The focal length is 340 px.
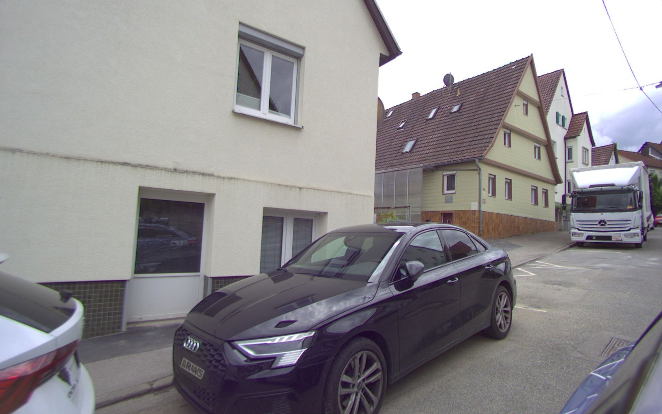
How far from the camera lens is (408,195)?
19.4 meters

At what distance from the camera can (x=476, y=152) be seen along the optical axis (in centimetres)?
1770

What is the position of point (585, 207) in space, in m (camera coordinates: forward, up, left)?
(14.48, -0.18, -10.97)

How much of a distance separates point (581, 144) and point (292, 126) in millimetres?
32675

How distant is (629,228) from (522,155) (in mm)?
7585

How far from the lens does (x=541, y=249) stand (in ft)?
43.1

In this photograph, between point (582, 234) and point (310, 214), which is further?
point (582, 234)

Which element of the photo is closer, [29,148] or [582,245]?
[29,148]

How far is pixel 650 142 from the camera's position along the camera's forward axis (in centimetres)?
4295

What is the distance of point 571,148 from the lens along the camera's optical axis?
32655 mm

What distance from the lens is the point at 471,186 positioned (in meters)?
17.8

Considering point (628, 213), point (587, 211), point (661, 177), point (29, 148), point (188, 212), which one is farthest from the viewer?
point (661, 177)

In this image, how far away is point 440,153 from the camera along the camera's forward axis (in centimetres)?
2001

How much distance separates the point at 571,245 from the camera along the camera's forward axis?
14.8m

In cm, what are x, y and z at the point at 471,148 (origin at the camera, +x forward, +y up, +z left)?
(1827, 280, -774)

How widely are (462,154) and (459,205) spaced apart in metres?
2.62

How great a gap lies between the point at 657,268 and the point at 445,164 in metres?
11.0

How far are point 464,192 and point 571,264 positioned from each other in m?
8.62

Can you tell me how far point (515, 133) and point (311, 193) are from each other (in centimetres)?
1813

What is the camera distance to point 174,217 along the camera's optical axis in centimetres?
505

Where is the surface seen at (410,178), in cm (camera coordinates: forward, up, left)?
(1942, 134, -476)

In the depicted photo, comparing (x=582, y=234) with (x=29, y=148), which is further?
(x=582, y=234)

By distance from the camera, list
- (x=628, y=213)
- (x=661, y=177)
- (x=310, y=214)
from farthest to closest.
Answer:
(x=661, y=177) → (x=628, y=213) → (x=310, y=214)
